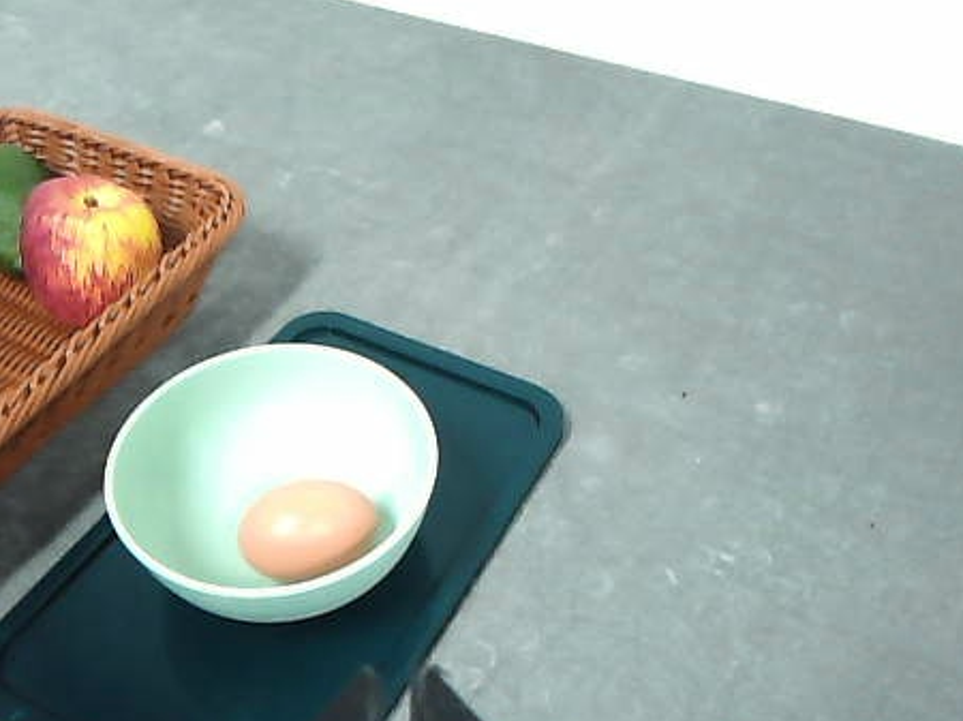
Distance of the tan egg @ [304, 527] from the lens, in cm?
approx. 39.3 centimetres
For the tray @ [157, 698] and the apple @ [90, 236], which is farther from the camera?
the apple
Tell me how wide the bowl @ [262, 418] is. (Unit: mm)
approx. 132 millimetres
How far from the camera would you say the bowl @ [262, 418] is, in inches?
approx. 17.4 inches
